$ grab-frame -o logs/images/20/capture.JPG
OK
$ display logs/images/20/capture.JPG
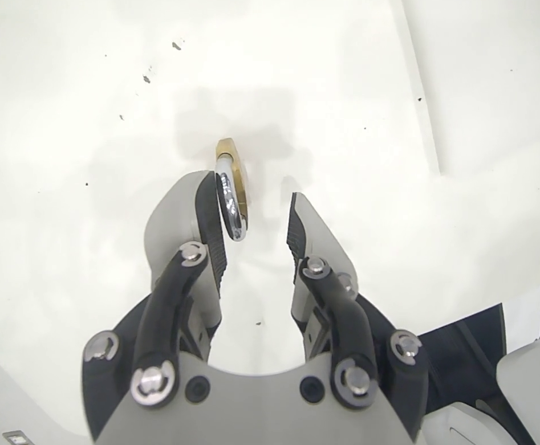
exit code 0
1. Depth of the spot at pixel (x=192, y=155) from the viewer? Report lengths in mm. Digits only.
161
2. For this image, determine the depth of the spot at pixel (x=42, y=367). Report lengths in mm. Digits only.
217
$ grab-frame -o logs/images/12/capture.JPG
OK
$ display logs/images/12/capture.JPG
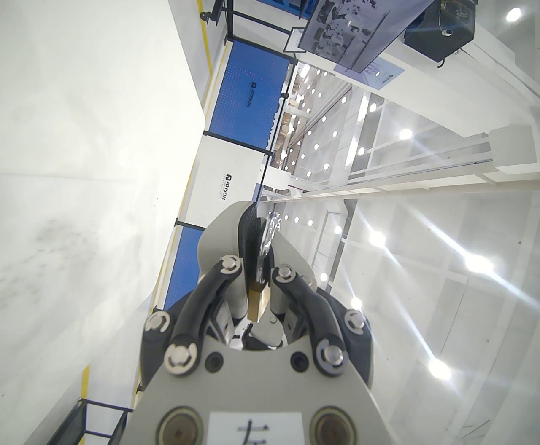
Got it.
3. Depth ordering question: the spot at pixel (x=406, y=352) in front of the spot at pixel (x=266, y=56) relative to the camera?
no
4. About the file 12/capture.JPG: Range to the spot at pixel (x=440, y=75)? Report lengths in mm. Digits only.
2228
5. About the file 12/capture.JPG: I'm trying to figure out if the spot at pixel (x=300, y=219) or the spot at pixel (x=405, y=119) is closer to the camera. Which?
spot at pixel (x=405, y=119)
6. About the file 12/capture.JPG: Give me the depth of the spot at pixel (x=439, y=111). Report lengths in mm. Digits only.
2977
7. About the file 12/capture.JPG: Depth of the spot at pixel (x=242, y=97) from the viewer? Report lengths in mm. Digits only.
3070
